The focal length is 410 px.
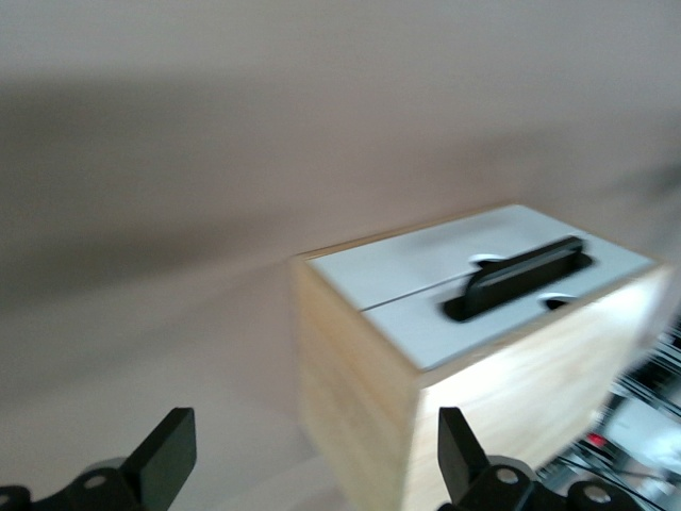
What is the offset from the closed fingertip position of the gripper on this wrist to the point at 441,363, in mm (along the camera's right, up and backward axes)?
(82, -14, -139)

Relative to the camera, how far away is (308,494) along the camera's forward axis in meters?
0.657

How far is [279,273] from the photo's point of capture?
430 mm

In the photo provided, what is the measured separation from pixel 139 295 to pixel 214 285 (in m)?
0.066

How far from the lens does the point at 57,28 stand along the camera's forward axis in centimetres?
25.6

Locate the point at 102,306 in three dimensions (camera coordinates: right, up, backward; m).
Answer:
(-0.204, -0.039, -0.347)

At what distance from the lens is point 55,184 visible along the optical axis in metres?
0.291

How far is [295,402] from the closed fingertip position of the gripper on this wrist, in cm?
39.3

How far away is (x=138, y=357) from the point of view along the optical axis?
386mm

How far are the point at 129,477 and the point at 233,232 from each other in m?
0.286

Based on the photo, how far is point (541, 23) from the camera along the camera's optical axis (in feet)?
1.538

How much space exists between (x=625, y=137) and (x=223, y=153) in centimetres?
67.2

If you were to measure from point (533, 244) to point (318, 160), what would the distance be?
0.265 m

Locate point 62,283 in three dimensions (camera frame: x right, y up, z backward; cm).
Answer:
(-22.2, -1.9, -32.3)

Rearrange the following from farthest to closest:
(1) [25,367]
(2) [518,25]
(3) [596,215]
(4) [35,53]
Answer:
(3) [596,215], (2) [518,25], (1) [25,367], (4) [35,53]

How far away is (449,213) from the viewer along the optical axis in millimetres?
533

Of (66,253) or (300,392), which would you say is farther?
(300,392)

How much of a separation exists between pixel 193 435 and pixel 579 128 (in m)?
0.656

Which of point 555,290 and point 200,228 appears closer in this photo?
point 200,228

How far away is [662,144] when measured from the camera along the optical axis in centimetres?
76.2

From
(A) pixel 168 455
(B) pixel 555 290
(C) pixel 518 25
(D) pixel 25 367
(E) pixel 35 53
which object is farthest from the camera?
(C) pixel 518 25

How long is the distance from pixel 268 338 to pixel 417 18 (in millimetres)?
358

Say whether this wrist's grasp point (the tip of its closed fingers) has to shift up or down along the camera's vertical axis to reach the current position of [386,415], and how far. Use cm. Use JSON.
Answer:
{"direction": "down", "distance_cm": 6.4}

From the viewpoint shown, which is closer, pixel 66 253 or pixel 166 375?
pixel 66 253

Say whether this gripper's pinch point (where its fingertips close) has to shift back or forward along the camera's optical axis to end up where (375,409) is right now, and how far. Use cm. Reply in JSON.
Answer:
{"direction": "forward", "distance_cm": 18.5}

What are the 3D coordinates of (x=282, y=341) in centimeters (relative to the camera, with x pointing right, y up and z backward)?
(-7.1, -9.3, -47.5)

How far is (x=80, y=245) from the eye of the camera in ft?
1.042
